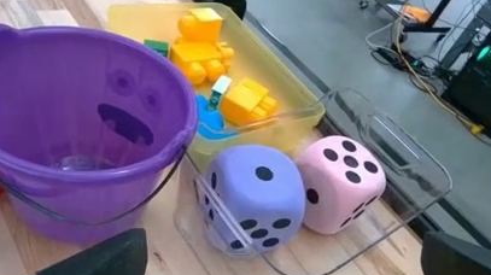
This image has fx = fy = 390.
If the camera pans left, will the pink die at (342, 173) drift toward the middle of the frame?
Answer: no
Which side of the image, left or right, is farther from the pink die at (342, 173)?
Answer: left
